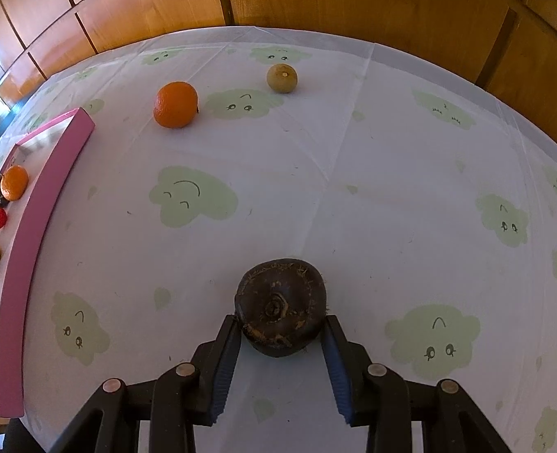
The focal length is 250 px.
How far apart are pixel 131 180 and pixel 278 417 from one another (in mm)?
184

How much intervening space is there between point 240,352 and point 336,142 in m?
0.146

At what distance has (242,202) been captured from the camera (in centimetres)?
15.1

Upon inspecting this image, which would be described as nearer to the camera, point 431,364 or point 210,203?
point 431,364

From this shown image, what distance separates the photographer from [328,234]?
0.139 meters

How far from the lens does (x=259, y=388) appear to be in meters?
0.106

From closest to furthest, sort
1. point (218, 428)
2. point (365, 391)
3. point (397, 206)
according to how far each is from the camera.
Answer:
1. point (365, 391)
2. point (218, 428)
3. point (397, 206)

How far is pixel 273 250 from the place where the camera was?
13.7 cm

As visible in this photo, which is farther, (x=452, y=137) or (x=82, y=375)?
(x=452, y=137)

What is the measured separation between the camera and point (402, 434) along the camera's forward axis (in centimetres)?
4.1

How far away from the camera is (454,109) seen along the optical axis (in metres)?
0.188

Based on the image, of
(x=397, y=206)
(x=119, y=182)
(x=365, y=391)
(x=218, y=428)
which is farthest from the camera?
(x=119, y=182)

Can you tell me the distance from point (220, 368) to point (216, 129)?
165 mm

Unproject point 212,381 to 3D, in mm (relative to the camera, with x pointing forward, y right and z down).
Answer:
(66, -21, 48)

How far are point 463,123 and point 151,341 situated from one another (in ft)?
1.000

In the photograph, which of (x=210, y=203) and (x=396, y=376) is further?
(x=210, y=203)

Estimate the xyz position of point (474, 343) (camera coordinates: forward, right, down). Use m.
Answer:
(0.105, 0.118, 0.066)

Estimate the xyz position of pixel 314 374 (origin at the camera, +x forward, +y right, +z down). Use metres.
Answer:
(0.108, 0.018, 0.072)

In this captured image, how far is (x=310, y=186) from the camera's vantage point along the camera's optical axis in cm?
15.3

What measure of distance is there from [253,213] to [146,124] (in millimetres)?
142

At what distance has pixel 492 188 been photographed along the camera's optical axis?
14.9 cm

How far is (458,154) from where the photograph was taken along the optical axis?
0.163 meters

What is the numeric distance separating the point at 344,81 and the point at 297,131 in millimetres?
85
